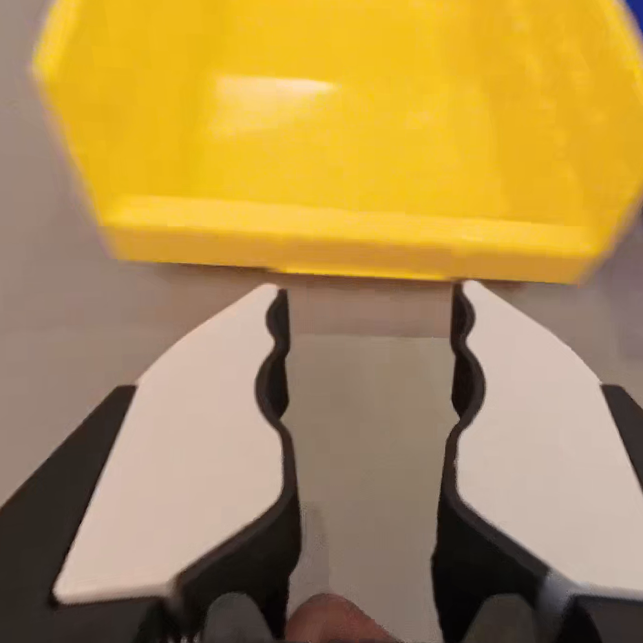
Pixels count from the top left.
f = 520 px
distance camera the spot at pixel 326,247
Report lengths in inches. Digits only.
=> 8.4
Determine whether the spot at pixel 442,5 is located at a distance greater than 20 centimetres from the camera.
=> Yes.
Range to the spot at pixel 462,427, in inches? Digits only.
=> 3.3
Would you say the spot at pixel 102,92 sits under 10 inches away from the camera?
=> Yes.
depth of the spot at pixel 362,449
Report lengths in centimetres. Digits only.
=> 21.6
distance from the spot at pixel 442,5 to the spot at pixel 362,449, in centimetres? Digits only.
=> 34.3
